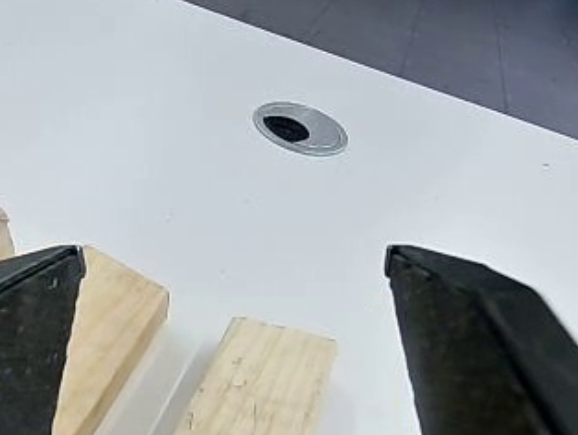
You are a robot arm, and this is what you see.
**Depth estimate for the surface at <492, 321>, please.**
2.8 in

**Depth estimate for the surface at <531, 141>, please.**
15.8 in

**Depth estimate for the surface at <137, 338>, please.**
6.6 in

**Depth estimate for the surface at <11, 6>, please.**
14.5 in

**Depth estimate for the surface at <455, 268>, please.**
3.2 in

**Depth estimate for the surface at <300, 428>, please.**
6.2 in

